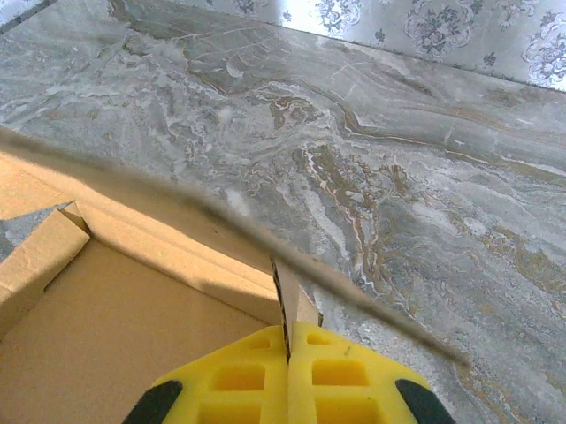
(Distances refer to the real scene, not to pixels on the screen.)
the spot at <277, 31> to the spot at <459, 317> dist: 37.8 centimetres
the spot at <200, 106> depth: 35.7 centimetres
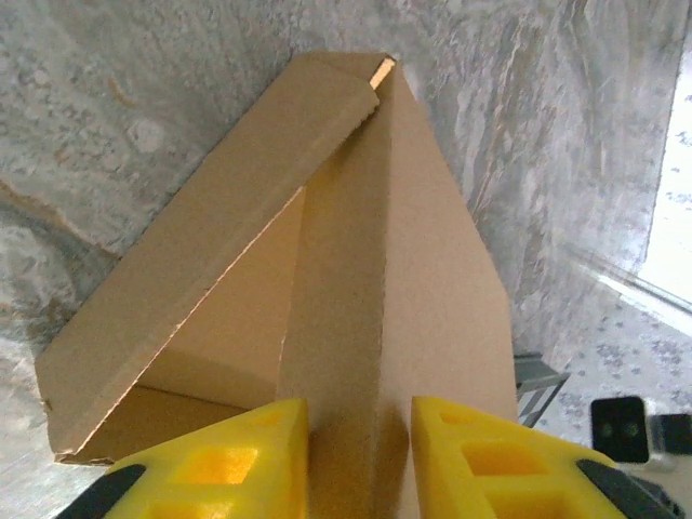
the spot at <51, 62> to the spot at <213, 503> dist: 11.5 centimetres
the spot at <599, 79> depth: 29.5 centimetres
